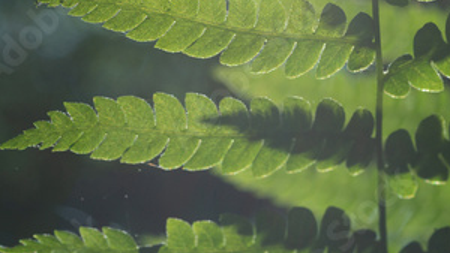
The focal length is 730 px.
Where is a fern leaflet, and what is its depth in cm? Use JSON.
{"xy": [207, 133], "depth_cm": 17.7}
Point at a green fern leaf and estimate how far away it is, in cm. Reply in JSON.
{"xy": [221, 247], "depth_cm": 17.1}
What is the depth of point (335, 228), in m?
0.172
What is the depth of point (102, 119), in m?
0.174
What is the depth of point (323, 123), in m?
0.178
